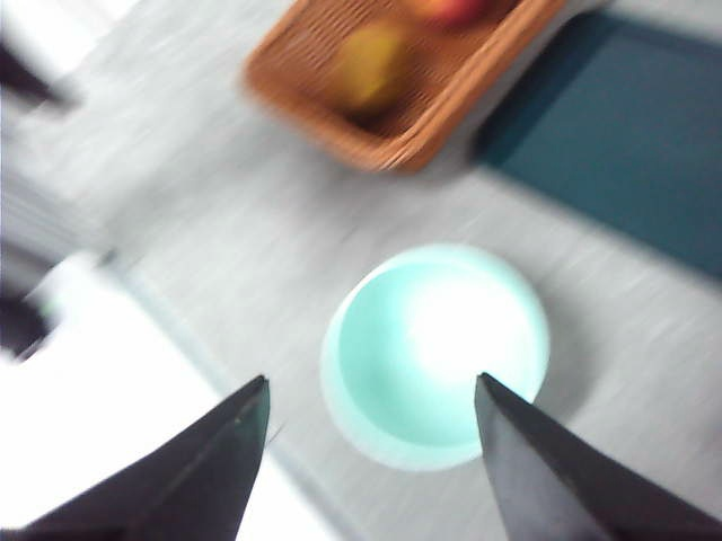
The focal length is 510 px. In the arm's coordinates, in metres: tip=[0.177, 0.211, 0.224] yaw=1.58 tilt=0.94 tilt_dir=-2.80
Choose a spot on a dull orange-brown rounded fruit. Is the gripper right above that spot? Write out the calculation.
Dull orange-brown rounded fruit: pixel (372, 67)
Where the gripper would land: (512, 479)
Offset right in the image ≈ -0.055 m
Offset up in the image ≈ 0.281 m
Image right, in the arm's axes = (cos(yaw), sin(yaw)) = (cos(1.58), sin(1.58)) = (-0.009, 1.000)
Image up, in the arm's axes = (-sin(yaw), cos(yaw)) = (-1.000, -0.009)
Move = offset right · image right + offset up · image up = -0.055 · (-0.009, 1.000) + 0.281 · (-1.000, -0.009) = (-0.281, -0.058) m
Goal = tip + move = (0.177, 0.211) + (-0.281, -0.058) = (-0.104, 0.153) m
Length of the move = √((-0.281)² + (-0.058)²) = 0.287 m
Lined up (within 0.02 m)? 0.287 ≥ 0.02, so no
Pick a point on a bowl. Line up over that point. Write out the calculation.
Bowl: pixel (434, 355)
Where the gripper would land: (512, 479)
Offset right in the image ≈ -0.039 m
Offset up in the image ≈ 0.075 m
Image right, in the arm's axes = (cos(yaw), sin(yaw)) = (cos(1.58), sin(1.58)) = (-0.009, 1.000)
Image up, in the arm's axes = (-sin(yaw), cos(yaw)) = (-1.000, -0.009)
Move = offset right · image right + offset up · image up = -0.039 · (-0.009, 1.000) + 0.075 · (-1.000, -0.009) = (-0.075, -0.040) m
Goal = tip + move = (0.177, 0.211) + (-0.075, -0.040) = (0.102, 0.171) m
Length of the move = √((-0.075)² + (-0.040)²) = 0.085 m
Lined up already (within 0.02 m)? 0.085 ≥ 0.02, so no
